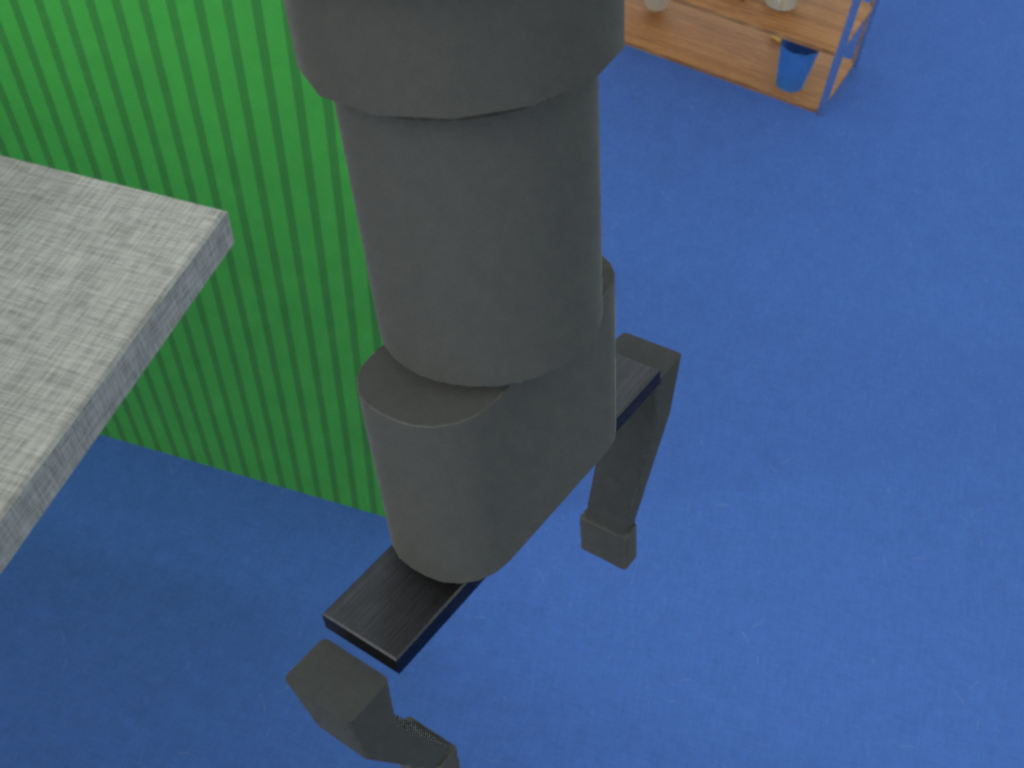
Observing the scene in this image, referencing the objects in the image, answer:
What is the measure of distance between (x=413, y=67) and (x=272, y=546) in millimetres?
1395

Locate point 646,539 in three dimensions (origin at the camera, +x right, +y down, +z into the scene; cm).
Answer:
(19.7, 22.8, 152.6)

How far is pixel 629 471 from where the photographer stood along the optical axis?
33.0cm

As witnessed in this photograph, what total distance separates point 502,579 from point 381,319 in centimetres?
128.4

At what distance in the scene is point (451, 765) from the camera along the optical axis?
0.285m

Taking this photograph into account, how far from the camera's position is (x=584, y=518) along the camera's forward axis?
0.342 metres

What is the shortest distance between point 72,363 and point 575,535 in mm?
1046

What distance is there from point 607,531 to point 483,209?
0.172 meters

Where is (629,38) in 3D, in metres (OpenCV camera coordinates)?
(0.264, -0.776, 2.342)

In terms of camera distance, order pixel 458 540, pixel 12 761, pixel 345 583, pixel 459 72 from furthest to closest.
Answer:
pixel 345 583
pixel 12 761
pixel 458 540
pixel 459 72

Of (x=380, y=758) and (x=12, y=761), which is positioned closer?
(x=380, y=758)

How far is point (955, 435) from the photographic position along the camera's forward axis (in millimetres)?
1672

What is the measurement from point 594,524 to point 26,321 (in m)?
0.387

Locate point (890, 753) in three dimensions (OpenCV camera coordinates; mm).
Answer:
(486, 474, 1338)

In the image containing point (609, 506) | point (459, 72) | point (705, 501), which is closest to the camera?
point (459, 72)

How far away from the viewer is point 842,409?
169.7 cm

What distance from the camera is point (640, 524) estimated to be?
154.2 cm

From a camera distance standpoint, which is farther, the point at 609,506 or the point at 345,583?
the point at 345,583

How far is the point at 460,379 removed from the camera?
8.56 inches

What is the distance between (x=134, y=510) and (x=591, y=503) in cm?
132.3

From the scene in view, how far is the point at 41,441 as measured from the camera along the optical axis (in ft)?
1.728

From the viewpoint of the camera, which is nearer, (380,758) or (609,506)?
(380,758)

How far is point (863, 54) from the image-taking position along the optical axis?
2.356m
